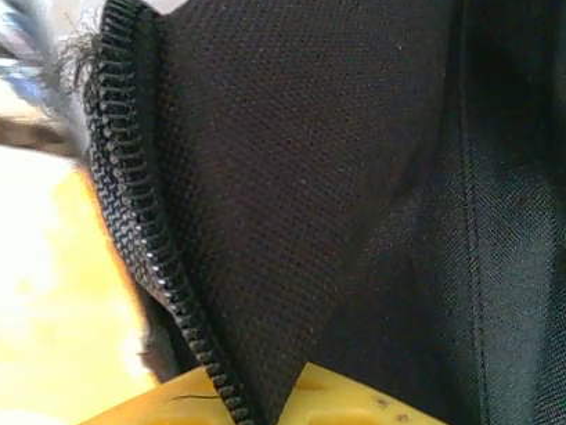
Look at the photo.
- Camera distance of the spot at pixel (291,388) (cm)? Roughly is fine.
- In camera coordinates, the spot at pixel (291,388) has a depth of 8 cm.
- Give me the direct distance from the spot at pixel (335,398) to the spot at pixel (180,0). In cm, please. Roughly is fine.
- Measured in 3D, the distance from the spot at pixel (335,398) to the spot at pixel (180,0) is 32 cm.
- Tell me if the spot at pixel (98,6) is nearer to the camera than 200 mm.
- no
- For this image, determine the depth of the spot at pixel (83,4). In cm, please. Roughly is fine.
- The depth of the spot at pixel (83,4) is 36 cm.
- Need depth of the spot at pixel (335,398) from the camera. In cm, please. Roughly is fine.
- The distance from the camera to the spot at pixel (335,398) is 8 cm.
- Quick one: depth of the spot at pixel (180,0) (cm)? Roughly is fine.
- The spot at pixel (180,0) sits 34 cm from the camera.
